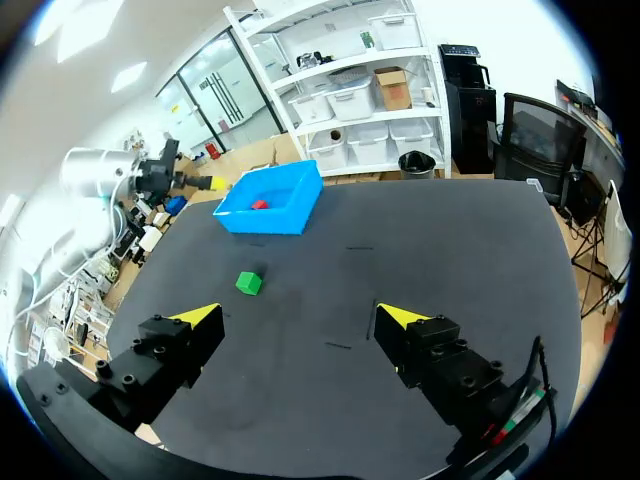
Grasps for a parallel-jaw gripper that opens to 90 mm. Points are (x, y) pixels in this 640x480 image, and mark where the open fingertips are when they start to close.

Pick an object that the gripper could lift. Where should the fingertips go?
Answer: [[240, 304], [262, 267]]

